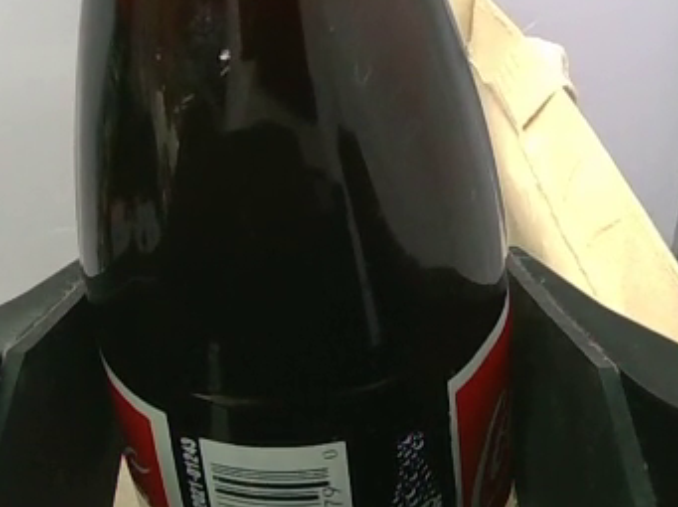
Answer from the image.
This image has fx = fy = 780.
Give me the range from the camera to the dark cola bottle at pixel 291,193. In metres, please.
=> 0.079 metres
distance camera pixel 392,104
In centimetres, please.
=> 7.9 centimetres
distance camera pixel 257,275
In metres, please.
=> 0.082 metres
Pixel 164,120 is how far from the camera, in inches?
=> 3.0 inches
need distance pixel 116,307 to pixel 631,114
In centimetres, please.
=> 52.2 centimetres
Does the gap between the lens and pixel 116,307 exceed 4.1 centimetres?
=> yes
